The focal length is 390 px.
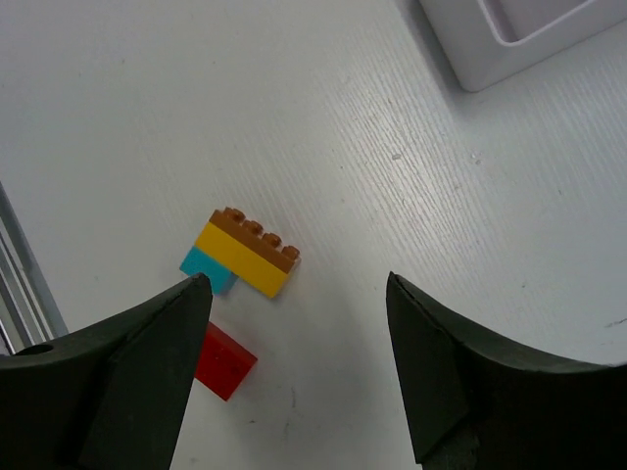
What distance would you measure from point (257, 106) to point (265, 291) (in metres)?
0.135

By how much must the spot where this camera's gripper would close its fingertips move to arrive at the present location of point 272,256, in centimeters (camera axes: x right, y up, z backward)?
(-2.0, 0.7, -10.2)

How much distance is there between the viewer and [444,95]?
267mm

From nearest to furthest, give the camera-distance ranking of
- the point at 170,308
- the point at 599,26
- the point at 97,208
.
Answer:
the point at 170,308, the point at 599,26, the point at 97,208

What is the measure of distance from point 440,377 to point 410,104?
0.739 ft

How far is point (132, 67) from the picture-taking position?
290mm

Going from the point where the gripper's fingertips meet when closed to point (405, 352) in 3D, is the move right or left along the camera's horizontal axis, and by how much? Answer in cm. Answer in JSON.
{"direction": "right", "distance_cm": 3.5}

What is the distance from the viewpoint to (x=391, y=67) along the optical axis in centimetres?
27.0

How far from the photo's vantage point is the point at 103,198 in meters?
0.294

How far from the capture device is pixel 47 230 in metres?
0.299

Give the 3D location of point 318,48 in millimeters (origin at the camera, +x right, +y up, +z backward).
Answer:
(4, 139, -275)

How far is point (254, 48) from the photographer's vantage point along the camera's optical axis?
0.919 ft

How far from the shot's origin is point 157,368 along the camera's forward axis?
0.100 m

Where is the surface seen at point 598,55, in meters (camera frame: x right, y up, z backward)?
(0.192, 0.125, -0.256)

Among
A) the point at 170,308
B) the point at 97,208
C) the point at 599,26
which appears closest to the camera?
the point at 170,308

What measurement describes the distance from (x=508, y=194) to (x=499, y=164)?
2.1cm

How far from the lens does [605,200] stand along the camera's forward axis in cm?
25.7

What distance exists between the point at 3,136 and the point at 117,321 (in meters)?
0.304

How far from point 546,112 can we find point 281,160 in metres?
0.186

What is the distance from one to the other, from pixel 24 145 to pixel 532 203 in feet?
1.265

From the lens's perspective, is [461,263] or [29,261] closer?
[461,263]

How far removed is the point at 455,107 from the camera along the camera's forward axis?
0.874 ft

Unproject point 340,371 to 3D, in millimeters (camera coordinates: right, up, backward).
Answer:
(19, -95, -277)

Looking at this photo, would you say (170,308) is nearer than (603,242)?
Yes

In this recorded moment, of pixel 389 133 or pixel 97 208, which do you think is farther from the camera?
pixel 97 208

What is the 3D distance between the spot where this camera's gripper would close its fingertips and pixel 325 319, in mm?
135

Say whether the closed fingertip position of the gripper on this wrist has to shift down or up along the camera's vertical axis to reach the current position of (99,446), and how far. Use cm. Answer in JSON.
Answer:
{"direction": "down", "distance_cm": 2.4}
